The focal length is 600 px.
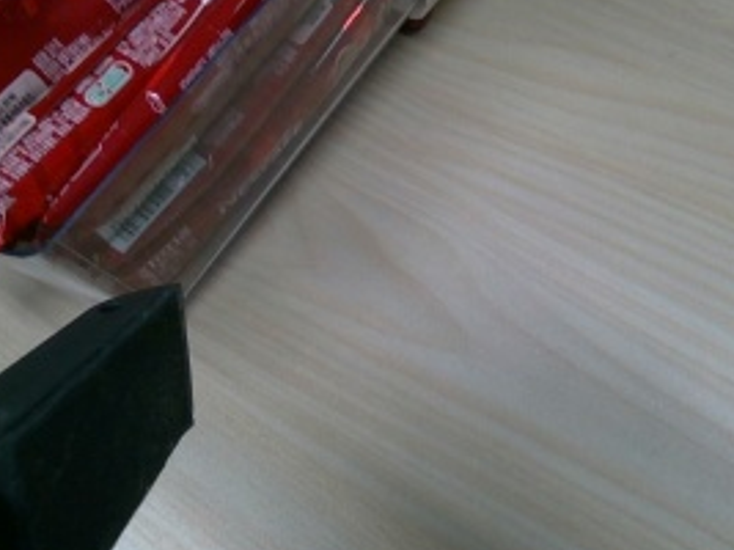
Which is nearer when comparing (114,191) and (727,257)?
(114,191)

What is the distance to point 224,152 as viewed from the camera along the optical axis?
0.554 feet

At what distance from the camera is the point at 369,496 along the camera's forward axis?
16.1 cm

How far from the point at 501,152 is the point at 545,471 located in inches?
4.31

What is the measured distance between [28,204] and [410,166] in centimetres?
11.8

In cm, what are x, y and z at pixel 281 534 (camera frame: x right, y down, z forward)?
(-2.2, 6.8, 15.9)

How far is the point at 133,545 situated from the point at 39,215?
3.45 inches

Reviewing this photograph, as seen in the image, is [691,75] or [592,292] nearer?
[592,292]

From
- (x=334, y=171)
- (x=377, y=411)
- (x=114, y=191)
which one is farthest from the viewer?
(x=334, y=171)

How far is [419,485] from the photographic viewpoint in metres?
0.161

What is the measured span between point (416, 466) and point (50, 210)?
0.358 ft

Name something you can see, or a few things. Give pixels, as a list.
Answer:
- clear drawer (243, 138)

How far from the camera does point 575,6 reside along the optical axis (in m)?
0.242

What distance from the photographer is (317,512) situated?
0.161 metres

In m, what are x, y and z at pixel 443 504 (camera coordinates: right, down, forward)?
(0.021, 0.061, 0.159)

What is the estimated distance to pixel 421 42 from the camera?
238 mm

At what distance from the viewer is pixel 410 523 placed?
0.157 m

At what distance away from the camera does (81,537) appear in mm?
67
